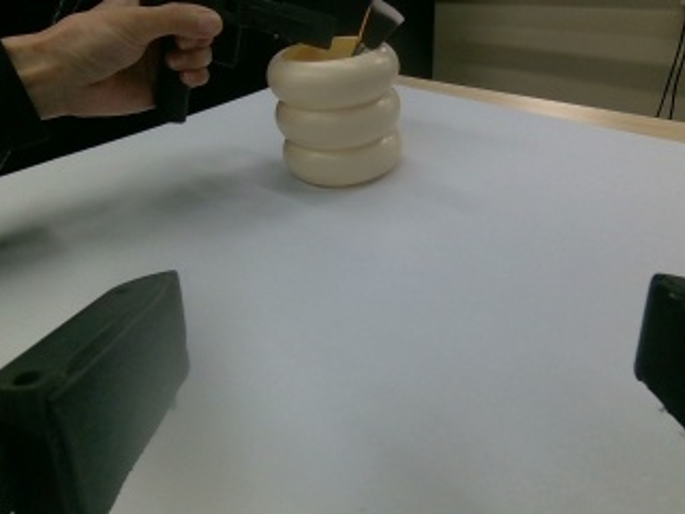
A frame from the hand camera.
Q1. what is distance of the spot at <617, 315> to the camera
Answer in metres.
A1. 0.229 metres

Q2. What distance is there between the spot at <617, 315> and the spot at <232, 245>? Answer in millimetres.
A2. 244 millimetres

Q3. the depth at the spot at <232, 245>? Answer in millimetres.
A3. 332 millimetres

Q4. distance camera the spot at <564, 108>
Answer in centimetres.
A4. 52.3 centimetres

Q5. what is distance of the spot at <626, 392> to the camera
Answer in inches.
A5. 7.6 inches

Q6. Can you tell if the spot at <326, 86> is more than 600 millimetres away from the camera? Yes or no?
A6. no

